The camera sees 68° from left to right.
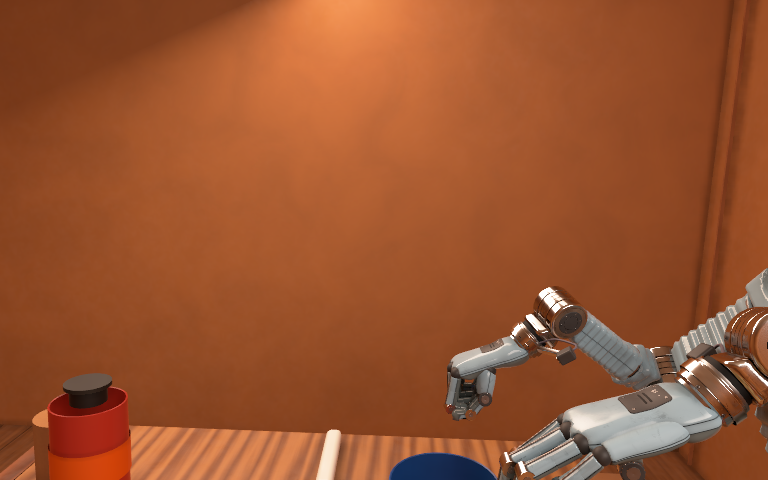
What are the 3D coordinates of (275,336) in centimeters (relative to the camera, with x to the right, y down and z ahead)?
(-51.4, 45.7, 270.8)

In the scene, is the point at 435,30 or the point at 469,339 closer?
the point at 435,30

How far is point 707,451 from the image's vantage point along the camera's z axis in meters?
2.523

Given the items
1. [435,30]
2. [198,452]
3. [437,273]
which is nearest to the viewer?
[198,452]

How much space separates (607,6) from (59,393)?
121.79 inches

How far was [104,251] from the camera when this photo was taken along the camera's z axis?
265.7 centimetres

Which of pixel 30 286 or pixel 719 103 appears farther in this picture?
pixel 30 286

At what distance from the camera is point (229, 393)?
2.755 meters

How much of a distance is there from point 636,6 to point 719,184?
0.855 meters

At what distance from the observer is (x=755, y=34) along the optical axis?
90.42 inches

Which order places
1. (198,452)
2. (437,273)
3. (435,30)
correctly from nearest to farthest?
(198,452) → (435,30) → (437,273)

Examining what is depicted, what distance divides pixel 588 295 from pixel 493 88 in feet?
3.432

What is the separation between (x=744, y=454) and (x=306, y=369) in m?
1.873

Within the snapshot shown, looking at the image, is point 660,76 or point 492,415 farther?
point 492,415

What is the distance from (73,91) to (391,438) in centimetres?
216.6

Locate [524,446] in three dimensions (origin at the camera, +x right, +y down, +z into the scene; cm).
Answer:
(13.3, 19.6, 54.3)

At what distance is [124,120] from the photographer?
2.564 metres

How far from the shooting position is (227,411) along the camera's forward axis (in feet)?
9.084

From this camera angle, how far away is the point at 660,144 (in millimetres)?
2547

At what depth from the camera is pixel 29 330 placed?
272.1 cm

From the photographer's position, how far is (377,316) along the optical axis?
2.686 m

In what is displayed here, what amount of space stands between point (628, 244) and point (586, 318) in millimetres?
1867

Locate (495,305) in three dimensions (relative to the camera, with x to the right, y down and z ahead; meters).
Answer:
(0.521, 0.306, 2.670)
